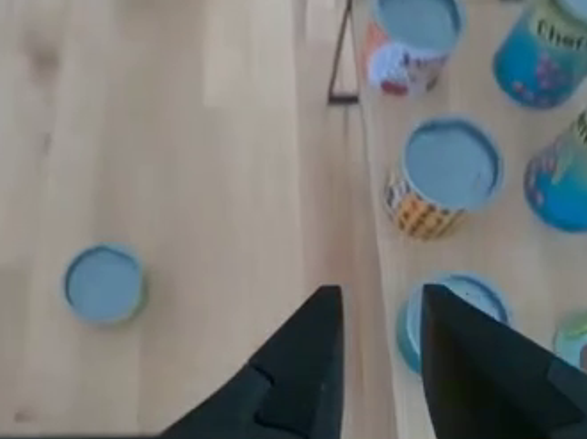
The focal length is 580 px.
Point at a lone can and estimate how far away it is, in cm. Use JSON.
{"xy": [104, 283], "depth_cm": 47.8}
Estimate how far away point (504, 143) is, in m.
0.43
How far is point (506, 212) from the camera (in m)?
0.41
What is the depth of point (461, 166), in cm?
35.7
